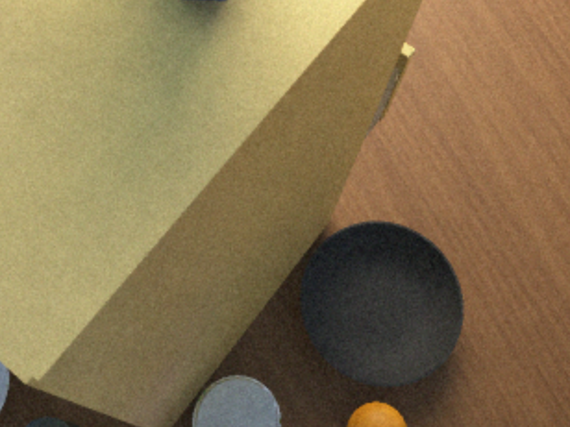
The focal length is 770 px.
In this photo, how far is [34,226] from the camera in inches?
11.70

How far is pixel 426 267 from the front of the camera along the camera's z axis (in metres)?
0.917

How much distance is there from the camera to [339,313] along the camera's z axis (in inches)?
35.71

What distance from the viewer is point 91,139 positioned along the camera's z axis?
0.309 m

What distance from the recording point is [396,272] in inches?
36.43

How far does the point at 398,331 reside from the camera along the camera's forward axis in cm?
90.6

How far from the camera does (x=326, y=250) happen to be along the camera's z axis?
0.903 meters
